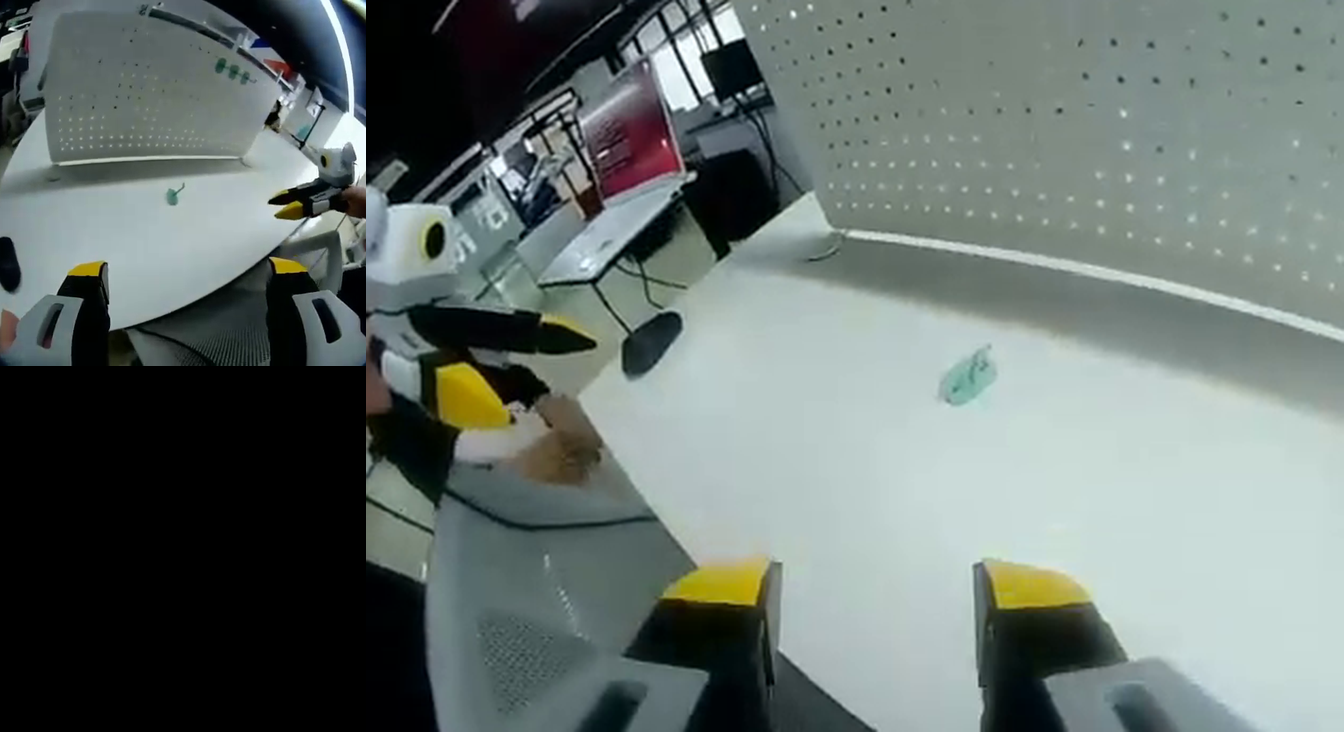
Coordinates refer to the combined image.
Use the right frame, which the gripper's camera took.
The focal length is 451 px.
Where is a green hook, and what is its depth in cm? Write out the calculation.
Location: (968, 376)
Endpoints: (939, 398), (994, 362)
Size in the image = sqrt((994 - 939)^2 + (398 - 362)^2) = 66 px
Real size: about 5.0 cm
Distance = focal length * real size / size in the image = 451 * 5.0 / 66 = 34.2 cm
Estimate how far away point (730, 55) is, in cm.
235.2
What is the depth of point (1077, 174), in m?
0.30
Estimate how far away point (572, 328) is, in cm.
26.9
